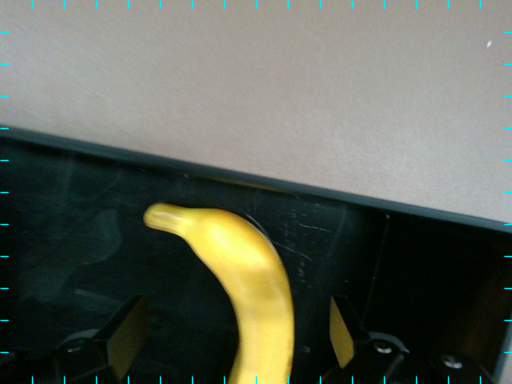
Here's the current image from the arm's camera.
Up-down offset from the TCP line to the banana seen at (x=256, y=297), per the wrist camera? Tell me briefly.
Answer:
About 0.2 cm up.
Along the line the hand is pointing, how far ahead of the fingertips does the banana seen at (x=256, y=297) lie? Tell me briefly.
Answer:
Approx. 1.5 cm.
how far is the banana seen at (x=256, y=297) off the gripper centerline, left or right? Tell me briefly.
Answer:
0.9 cm to the right, approximately.
